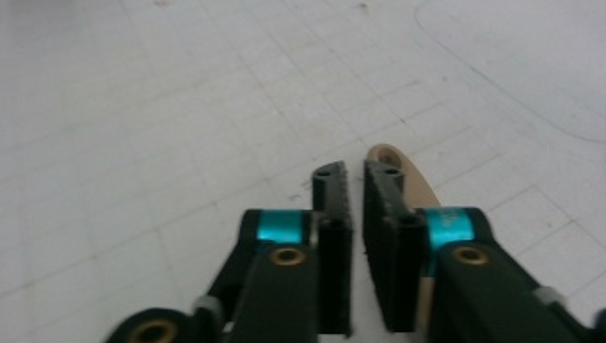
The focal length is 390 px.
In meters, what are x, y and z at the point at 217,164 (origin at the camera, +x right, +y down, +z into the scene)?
(-0.037, -0.003, 0.171)

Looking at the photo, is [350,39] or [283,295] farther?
[350,39]

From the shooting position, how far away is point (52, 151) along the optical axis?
184 millimetres

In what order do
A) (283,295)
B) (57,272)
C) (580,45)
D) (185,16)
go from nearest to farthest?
(283,295), (57,272), (580,45), (185,16)

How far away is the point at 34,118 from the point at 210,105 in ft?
0.30

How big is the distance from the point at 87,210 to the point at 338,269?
12.7 centimetres

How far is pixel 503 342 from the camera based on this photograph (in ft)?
0.16

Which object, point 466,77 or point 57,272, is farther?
point 466,77

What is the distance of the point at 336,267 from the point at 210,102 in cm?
14.4

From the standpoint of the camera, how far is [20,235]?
0.15 m

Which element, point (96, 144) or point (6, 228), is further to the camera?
point (96, 144)

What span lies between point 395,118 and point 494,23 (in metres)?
0.10

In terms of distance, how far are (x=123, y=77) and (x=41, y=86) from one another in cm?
4.5

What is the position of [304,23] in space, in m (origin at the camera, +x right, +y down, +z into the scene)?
(0.001, -0.091, 0.240)

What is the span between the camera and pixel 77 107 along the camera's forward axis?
0.666 ft

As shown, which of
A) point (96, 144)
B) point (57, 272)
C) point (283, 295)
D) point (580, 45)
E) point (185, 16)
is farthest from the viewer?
point (185, 16)

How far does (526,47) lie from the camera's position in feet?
0.70

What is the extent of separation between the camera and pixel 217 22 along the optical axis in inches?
9.74

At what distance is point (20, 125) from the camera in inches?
7.76

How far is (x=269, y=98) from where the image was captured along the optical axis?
0.20 metres

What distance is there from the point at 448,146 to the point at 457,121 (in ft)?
0.06

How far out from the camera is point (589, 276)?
0.13 metres

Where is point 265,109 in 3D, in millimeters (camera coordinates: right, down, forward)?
(-18, -31, 192)
